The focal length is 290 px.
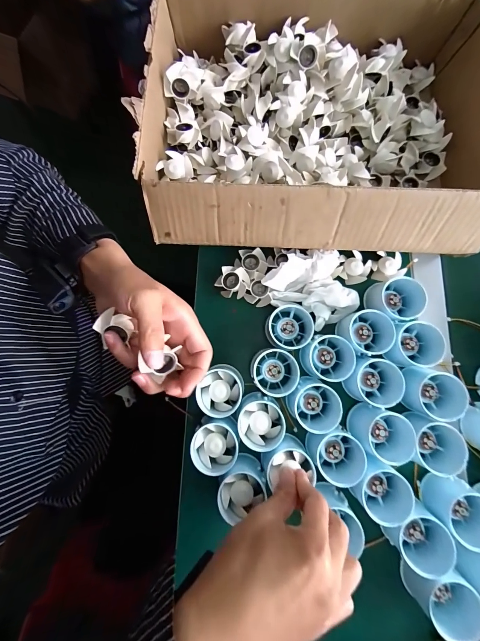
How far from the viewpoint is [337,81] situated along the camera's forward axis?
0.323 metres

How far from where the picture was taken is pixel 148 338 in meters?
0.249

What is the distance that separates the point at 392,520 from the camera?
326mm

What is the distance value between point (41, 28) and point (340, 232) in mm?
1495

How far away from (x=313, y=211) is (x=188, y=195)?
13.4 centimetres

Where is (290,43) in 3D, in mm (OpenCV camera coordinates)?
(65, -357, 319)

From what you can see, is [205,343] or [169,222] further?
[169,222]

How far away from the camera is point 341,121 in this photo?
0.363m

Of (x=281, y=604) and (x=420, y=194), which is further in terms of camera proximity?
(x=420, y=194)

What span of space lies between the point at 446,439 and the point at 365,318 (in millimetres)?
160

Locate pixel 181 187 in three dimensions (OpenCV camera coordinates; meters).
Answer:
(-0.062, -0.143, 0.282)

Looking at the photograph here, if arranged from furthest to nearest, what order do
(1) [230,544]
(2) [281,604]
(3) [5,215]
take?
(3) [5,215]
(1) [230,544]
(2) [281,604]

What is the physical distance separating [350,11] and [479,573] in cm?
66.1

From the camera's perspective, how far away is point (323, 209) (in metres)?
0.288

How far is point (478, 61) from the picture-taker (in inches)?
13.02

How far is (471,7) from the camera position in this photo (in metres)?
0.316

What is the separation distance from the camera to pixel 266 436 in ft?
1.157

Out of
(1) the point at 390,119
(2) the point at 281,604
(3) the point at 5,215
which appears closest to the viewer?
(2) the point at 281,604

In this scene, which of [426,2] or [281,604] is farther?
[426,2]

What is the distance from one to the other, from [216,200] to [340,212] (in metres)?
0.134

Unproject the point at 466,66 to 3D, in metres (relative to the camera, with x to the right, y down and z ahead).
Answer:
(0.307, -0.348, 0.348)

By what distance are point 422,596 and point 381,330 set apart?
0.896ft

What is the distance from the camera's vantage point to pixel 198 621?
22.2 cm
